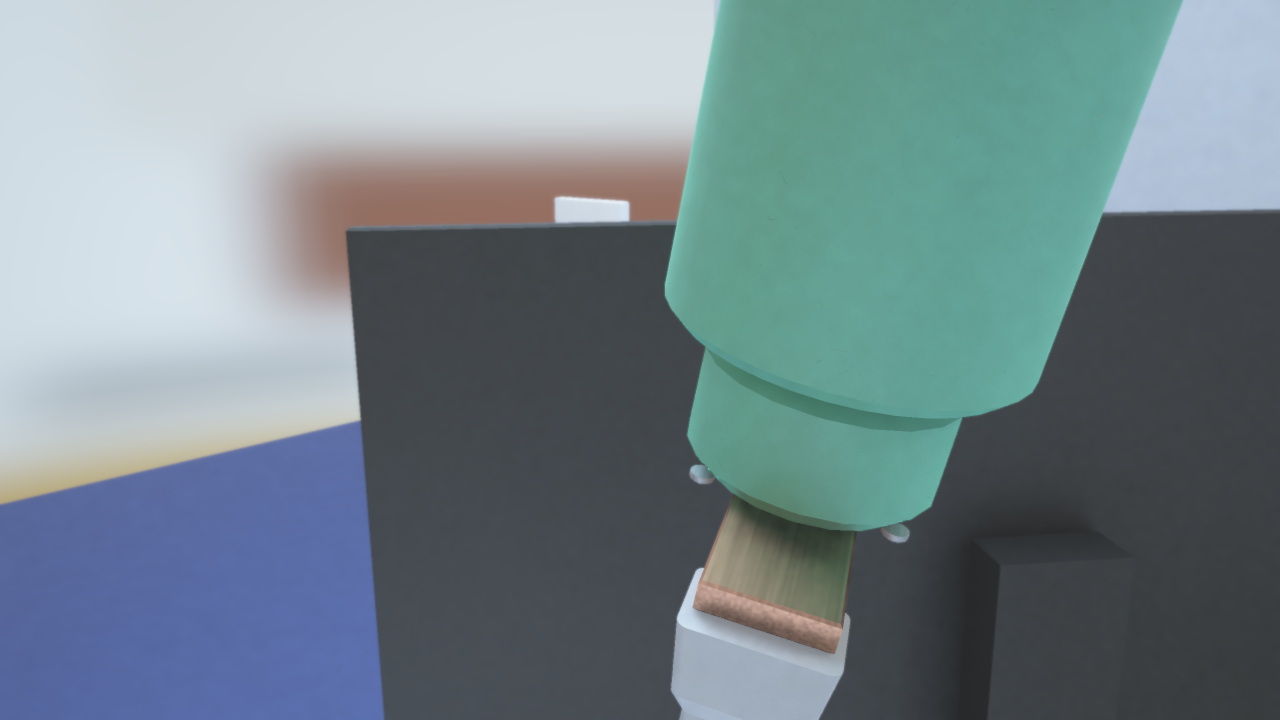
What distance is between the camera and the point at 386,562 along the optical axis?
0.369m

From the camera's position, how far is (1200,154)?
121.03 inches

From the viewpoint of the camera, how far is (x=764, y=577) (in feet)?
0.520

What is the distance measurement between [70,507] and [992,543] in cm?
394.4

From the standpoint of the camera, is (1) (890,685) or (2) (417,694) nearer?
(2) (417,694)

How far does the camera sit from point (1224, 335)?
0.388 m

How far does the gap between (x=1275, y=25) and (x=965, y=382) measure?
340.2cm

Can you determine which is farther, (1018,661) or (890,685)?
(890,685)

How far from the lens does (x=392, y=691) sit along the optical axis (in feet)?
1.251

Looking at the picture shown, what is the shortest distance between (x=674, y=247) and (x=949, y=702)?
0.315 m

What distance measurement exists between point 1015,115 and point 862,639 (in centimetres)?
30.8

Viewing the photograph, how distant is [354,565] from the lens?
10.142ft

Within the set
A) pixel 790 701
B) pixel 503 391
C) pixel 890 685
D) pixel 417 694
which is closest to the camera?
pixel 790 701

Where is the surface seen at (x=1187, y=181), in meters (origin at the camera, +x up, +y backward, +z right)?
(0.577, -3.119, 1.769)

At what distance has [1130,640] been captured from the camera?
1.365 feet

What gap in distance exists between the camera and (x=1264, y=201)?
293.7cm

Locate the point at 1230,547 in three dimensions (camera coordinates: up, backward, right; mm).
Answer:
(-80, -411, 252)

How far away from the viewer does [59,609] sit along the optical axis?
282.2 cm

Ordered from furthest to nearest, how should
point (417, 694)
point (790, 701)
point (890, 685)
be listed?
point (890, 685), point (417, 694), point (790, 701)

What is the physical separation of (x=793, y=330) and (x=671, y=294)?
3.1 centimetres

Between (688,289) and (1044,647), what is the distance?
29.0 cm

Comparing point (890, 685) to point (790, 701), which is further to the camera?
point (890, 685)

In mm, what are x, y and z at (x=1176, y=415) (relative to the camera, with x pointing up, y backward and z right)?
(-23, -393, 219)
